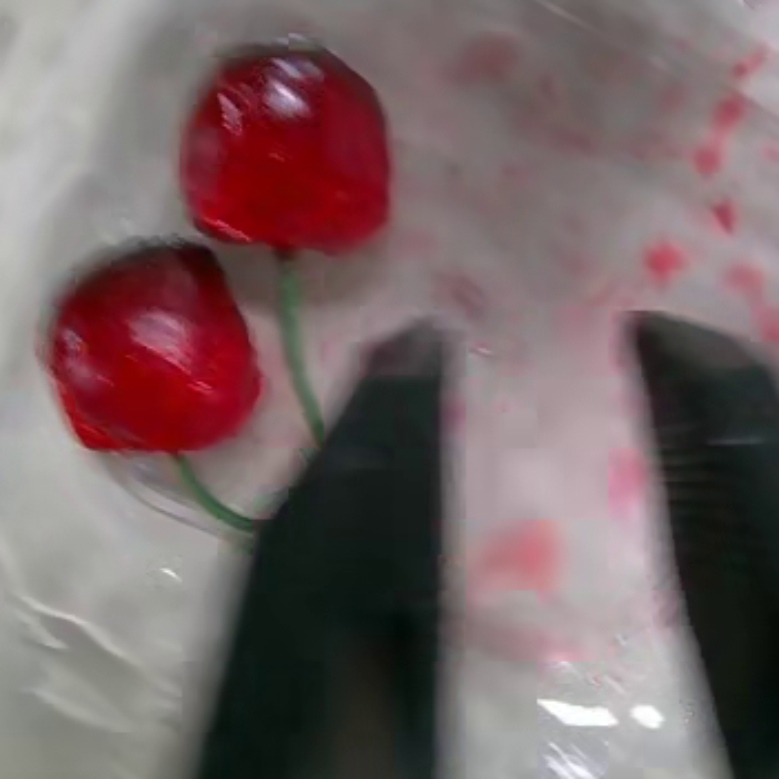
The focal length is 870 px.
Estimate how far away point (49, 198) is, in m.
0.128
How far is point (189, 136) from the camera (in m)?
0.118
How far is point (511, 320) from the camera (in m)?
0.139
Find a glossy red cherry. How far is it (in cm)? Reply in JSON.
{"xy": [152, 365], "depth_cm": 11.2}
